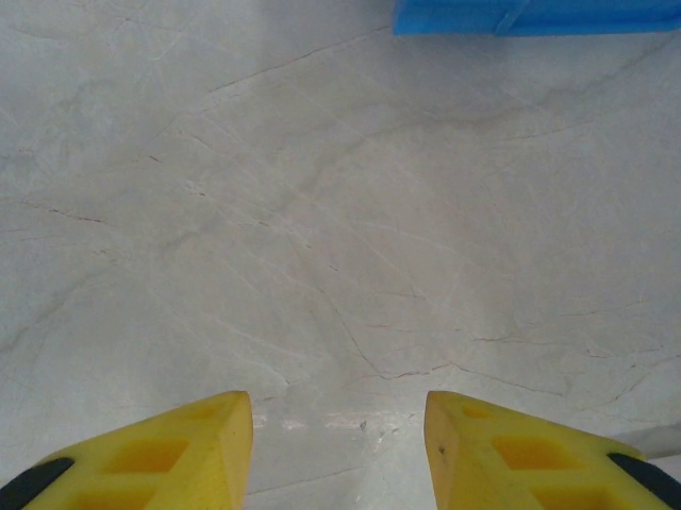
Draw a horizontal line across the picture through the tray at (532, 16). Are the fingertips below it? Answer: Yes
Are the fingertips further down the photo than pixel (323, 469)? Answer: No
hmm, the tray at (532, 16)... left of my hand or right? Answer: Right
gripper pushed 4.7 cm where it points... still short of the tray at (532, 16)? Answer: Yes
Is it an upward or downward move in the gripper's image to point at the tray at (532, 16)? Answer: Up
